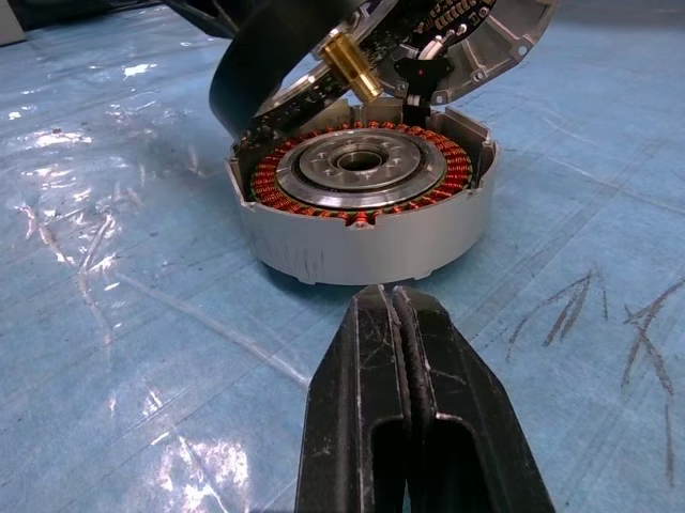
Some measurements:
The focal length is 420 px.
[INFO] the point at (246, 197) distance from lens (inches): 5.9
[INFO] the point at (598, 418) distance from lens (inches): 4.0
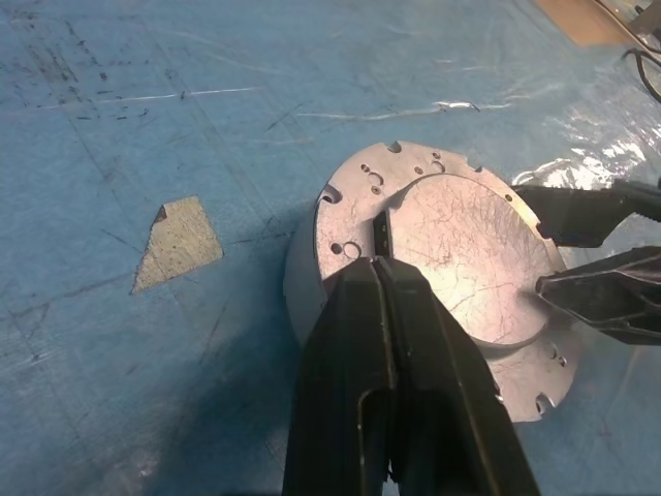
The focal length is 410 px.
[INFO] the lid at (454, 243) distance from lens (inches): 4.8
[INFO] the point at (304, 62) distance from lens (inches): 8.2
